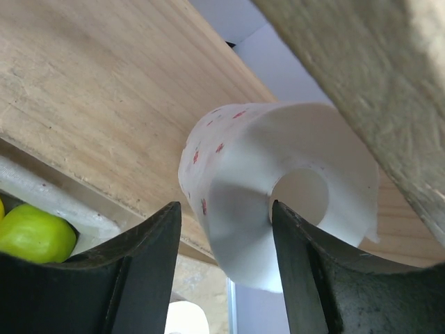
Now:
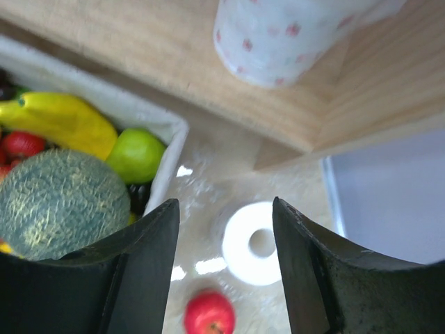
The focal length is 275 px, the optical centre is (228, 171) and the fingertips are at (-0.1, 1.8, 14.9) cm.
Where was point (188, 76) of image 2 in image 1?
[140, 190]
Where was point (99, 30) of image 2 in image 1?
[35, 117]
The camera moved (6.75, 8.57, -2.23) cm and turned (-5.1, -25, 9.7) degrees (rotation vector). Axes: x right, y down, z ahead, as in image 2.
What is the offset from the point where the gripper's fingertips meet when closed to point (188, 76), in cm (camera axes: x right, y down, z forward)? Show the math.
Match in image 1: (140, 190)
Lens distortion: small
Corrected for the turn = (140, 190) rotated by (5.1, 25, -9.7) degrees = (265, 169)
Disparity in y = 169 - 76 = 93 px
Pixels from centre = 169 - 171 = -2 px
Depth = (focal length · move down - pixels from centre · move ahead) / disparity = (275 · 8.57 - (-2) · (-2.23)) / 93 = (2356.75 - 4.46) / 93 = 2352.29 / 93 = 25.3 cm
Right of the camera = (x - centre x) · depth / focal length = (188 - 228) · 25.3 / 275 = -3.7 cm
Down from the camera = (y - centre y) · depth / focal length = (76 - 171) · 25.3 / 275 = -8.7 cm
Offset = (right, down, depth) - fingertips = (-3.7, -8.7, 25.3) - (-0.1, 1.8, 14.9) = (-3.6, -10.5, 10.4) cm
Between the fingers? no
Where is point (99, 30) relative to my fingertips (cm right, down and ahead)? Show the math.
Match in image 1: (35, 117)
Lens distortion: small
Corrected for the turn = (35, 117) rotated by (5.1, 25, -9.7) degrees = (170, 122)
Disparity in y = 122 - 30 = 92 px
Pixels from centre = 122 - 171 = -49 px
Depth = (focal length · move down - pixels from centre · move ahead) / disparity = (275 · 8.57 - (-49) · (-2.23)) / 92 = (2356.75 - 109.27) / 92 = 2247.48 / 92 = 24.4 cm
Right of the camera ≈ -11.6 cm
Down from the camera ≈ -12.7 cm
Offset = (right, down, depth) - fingertips = (-11.6, -12.7, 24.4) - (-0.1, 1.8, 14.9) = (-11.5, -14.5, 9.5) cm
Between the fingers? no
